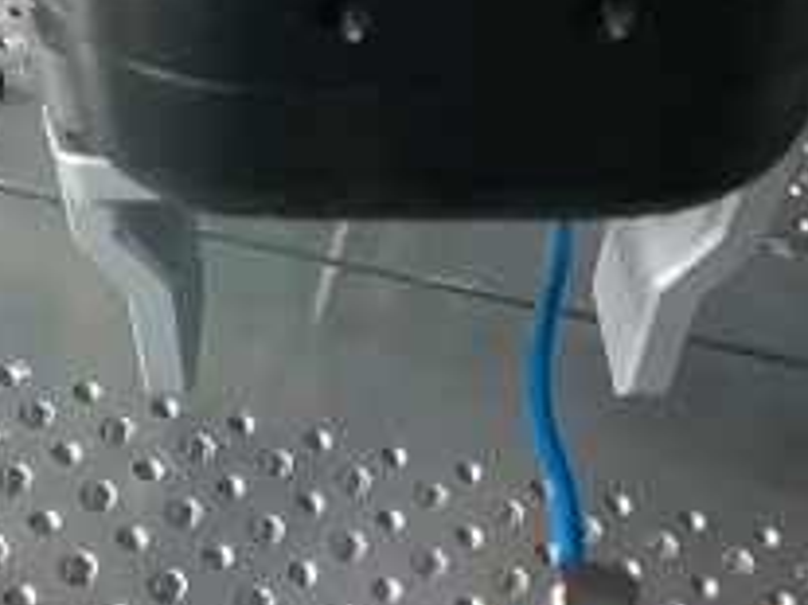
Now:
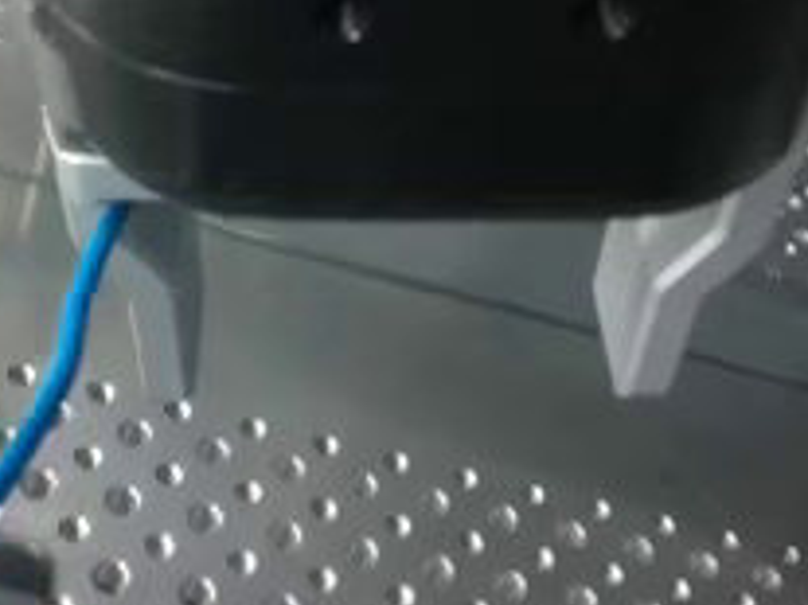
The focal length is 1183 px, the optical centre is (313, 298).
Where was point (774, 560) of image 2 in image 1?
out of view
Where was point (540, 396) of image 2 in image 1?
out of view
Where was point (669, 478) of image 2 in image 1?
out of view
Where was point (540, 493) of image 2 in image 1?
out of view
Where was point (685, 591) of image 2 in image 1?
out of view
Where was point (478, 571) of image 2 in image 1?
out of view
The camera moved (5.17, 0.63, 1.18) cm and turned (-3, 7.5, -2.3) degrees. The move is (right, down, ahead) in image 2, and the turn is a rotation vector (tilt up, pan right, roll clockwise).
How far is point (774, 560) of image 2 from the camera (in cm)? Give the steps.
Same point in image 1: out of view, so can't triangulate
Depth by eye ~ 33.4 cm
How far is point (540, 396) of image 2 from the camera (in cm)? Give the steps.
Same point in image 1: out of view, so can't triangulate
Depth by eye ~ 34.7 cm
